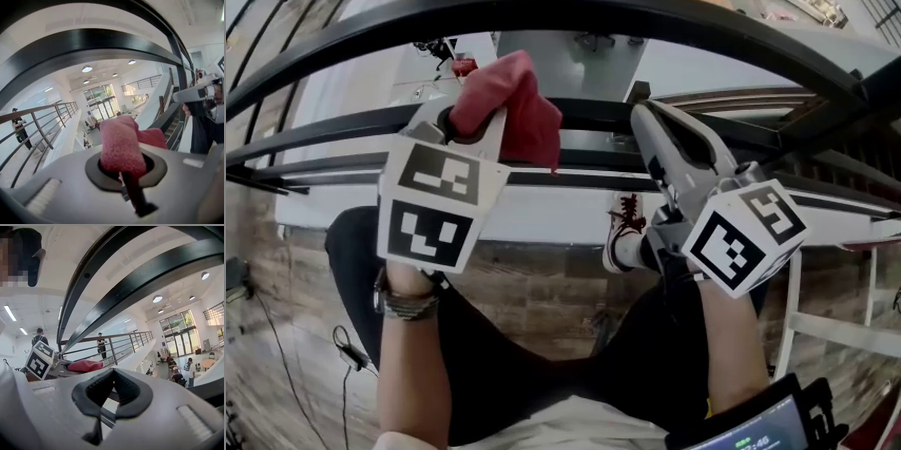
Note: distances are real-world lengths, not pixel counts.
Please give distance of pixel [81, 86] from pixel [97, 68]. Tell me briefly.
Around 2.34 m.
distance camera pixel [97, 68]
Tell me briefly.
Looks like 5.19 m.
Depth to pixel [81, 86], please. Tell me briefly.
Roughly 6.10 m.
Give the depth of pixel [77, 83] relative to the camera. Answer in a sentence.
It's 5.88 m away.
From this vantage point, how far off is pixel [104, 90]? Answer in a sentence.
That's 7.38 m.
